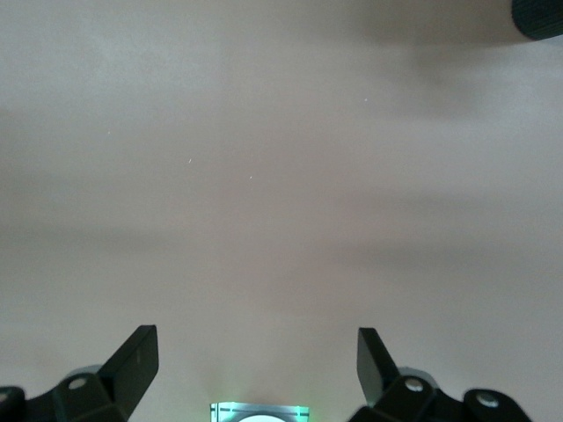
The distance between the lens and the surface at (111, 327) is 24.6 in.
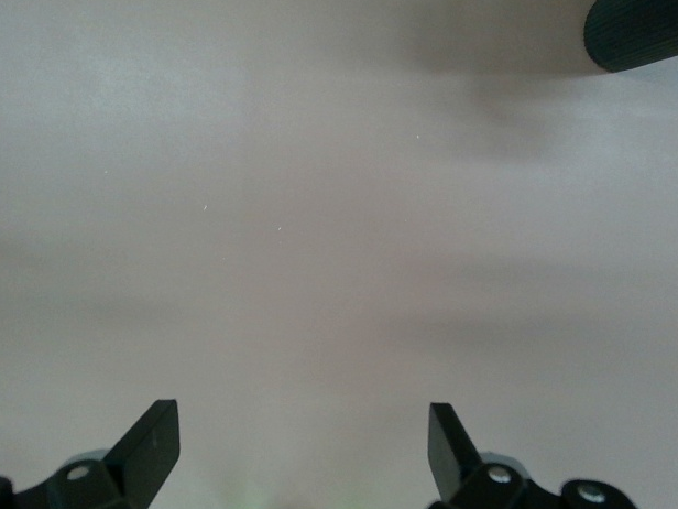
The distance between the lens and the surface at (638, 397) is 24.7 in.
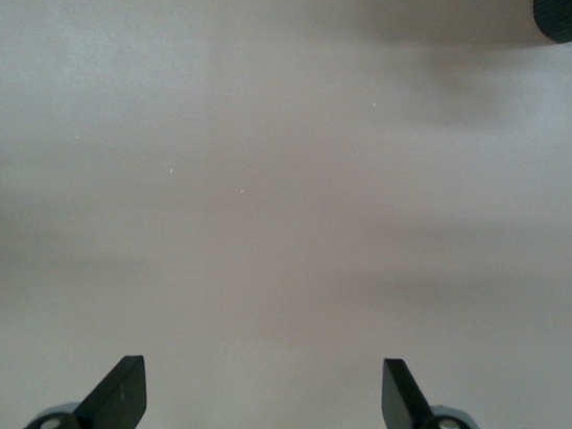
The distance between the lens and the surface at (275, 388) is 24.7 in.
